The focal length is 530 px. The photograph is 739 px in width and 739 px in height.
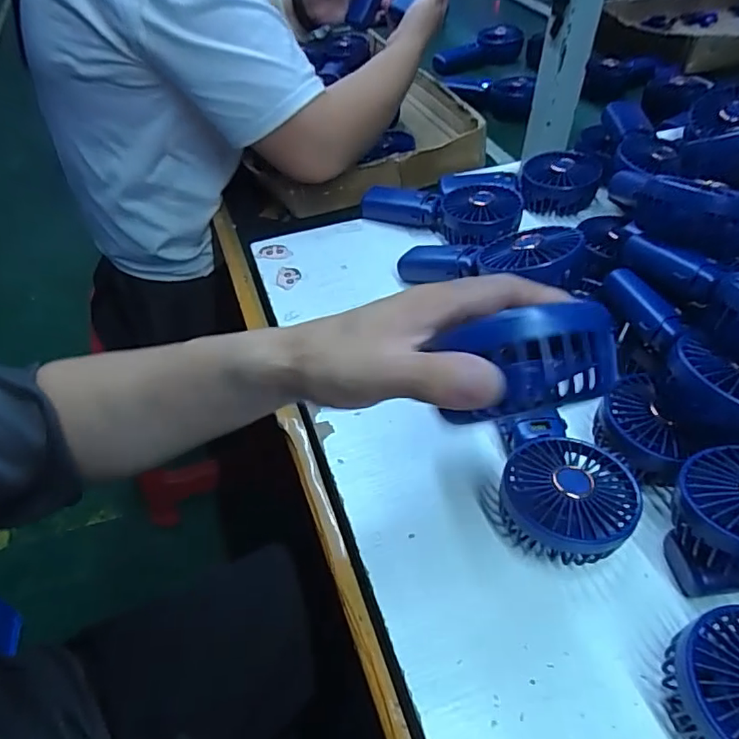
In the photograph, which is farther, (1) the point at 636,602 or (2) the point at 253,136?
(2) the point at 253,136

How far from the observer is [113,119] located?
647 mm

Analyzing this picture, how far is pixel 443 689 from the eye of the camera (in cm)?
30.1

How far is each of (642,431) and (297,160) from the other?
45.6 cm

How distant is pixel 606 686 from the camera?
30.4 centimetres

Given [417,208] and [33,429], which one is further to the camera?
[417,208]

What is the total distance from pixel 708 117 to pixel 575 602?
2.076 ft

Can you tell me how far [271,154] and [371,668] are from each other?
542 millimetres

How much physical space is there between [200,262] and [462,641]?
2.134 ft

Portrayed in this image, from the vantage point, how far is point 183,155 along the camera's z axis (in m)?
0.694

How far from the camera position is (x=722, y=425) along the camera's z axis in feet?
1.190

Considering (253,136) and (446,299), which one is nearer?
(446,299)

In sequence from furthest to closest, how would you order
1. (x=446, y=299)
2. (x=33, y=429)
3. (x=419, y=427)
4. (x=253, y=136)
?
(x=253, y=136) → (x=419, y=427) → (x=33, y=429) → (x=446, y=299)

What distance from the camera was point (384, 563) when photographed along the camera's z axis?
14.06 inches

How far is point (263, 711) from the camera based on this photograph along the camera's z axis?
0.477 metres

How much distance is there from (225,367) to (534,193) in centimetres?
50.3

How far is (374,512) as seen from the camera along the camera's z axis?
0.384 m

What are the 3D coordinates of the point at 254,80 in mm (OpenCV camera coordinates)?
(-122, -294, 582)

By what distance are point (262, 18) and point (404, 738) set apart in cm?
65.9

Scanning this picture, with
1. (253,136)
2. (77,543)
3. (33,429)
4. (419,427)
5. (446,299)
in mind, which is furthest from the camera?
(77,543)

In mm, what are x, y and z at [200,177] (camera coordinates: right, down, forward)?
(-225, -245, 720)

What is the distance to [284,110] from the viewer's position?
59.7cm

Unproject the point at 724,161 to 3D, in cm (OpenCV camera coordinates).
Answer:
(32.0, -18.2, 52.2)
